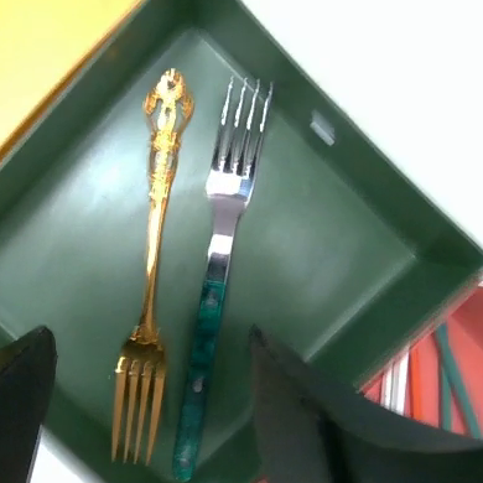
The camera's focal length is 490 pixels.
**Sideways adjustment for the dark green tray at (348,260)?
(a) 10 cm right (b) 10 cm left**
(a)

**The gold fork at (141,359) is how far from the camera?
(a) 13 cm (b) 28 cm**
(b)

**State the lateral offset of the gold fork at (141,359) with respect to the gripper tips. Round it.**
1 cm left.

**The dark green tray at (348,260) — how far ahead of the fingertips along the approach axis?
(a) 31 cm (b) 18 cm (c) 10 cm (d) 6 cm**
(c)

